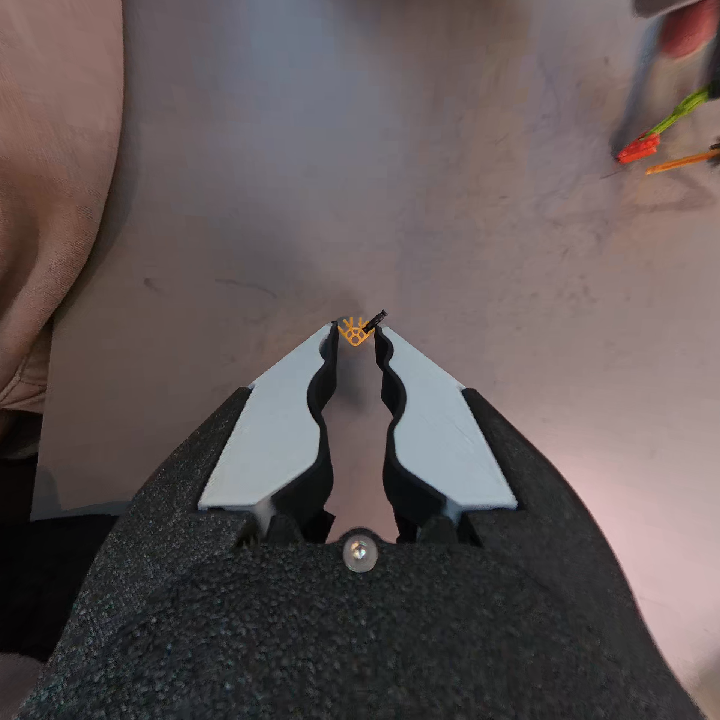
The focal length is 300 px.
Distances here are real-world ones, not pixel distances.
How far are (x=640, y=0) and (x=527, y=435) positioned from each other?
0.168m

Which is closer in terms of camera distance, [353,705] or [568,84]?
[353,705]

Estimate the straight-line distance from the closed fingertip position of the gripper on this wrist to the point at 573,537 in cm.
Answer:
11.4

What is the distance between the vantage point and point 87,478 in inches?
6.86

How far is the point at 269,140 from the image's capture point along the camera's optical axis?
0.159 metres

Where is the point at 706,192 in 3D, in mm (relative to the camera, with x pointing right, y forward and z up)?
(178, 155, 86)

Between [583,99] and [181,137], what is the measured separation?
0.208m

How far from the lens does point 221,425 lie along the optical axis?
82 millimetres

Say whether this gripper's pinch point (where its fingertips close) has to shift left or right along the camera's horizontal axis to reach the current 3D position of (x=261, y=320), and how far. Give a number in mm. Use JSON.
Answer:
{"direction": "left", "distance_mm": 54}

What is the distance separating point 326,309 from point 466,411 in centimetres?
10.1

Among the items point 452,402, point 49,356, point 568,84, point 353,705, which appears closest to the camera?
point 353,705

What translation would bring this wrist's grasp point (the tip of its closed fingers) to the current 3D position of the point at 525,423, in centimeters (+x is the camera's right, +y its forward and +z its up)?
(9.1, 1.4, -5.0)

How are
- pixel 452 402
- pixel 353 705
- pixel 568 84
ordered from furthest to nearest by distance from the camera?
pixel 568 84
pixel 452 402
pixel 353 705

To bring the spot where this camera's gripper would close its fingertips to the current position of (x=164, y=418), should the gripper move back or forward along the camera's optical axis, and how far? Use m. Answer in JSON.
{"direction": "forward", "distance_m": 0.019}

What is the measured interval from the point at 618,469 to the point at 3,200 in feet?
1.078

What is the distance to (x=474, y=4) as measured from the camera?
15.0 cm

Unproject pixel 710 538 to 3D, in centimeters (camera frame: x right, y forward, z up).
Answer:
(19.5, 16.8, -10.0)

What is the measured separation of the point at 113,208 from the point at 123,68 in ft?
0.231

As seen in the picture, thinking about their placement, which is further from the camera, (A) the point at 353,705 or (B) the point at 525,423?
(B) the point at 525,423

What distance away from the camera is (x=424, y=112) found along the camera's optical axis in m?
0.155

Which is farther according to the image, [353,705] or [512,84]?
[512,84]

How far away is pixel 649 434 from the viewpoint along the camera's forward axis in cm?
16.5

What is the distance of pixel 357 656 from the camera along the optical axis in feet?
0.135

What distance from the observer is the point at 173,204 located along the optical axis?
16.2 centimetres

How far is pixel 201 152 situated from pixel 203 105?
0.078ft

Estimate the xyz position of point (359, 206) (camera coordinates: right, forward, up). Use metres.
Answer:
(0.000, 0.160, 0.082)

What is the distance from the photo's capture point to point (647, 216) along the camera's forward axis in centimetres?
15.7
